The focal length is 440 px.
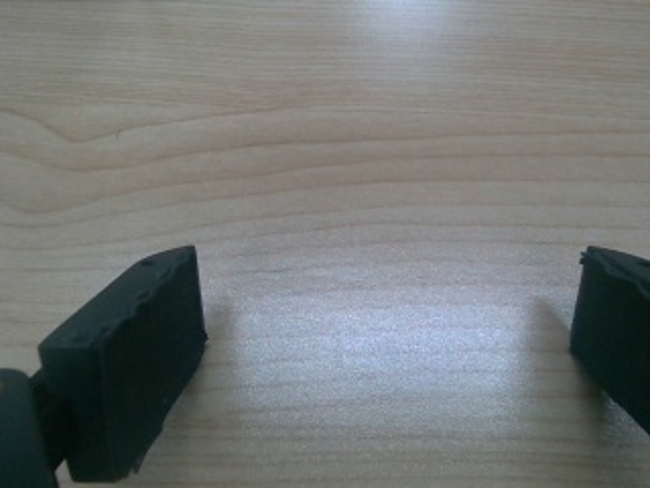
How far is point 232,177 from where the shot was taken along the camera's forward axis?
0.126m

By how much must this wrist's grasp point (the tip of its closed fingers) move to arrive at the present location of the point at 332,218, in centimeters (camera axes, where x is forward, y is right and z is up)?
(0.7, -1.3, 1.3)

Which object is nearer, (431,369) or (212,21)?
(431,369)

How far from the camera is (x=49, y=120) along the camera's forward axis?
0.139 metres

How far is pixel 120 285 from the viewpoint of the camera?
0.243 ft

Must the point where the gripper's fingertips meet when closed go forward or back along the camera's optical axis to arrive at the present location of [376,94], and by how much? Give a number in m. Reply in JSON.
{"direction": "forward", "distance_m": 0.027}

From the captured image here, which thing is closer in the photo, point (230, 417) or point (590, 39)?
point (230, 417)

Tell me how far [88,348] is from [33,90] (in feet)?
0.406

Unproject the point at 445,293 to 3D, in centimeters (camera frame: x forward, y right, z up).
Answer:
(10.8, 3.0, -1.2)

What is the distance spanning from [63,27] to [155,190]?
0.083 meters

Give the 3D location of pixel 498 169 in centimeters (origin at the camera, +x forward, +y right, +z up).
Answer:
(12.4, 5.0, 2.1)

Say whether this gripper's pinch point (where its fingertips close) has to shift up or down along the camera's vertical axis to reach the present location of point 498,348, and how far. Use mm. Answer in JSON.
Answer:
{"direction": "down", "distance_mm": 18}

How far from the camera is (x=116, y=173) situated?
129 millimetres

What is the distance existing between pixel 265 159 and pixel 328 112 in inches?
1.00

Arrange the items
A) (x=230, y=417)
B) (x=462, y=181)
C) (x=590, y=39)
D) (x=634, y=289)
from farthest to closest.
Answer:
(x=590, y=39) > (x=462, y=181) > (x=230, y=417) > (x=634, y=289)

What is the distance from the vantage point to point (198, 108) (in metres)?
0.139

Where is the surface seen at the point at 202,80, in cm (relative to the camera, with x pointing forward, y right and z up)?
(14.4, -3.9, 5.3)

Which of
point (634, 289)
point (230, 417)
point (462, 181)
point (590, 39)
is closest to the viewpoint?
point (634, 289)

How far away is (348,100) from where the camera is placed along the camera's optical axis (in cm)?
13.8

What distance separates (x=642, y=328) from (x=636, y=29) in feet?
0.437

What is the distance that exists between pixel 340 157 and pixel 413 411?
0.234 feet

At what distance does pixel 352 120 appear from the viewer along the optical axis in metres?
0.134

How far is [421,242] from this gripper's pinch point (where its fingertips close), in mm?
13

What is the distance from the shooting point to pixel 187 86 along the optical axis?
0.143 m

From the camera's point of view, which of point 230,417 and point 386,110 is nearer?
point 230,417

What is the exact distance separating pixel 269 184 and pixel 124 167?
0.139ft

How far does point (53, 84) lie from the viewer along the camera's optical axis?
14.6 cm
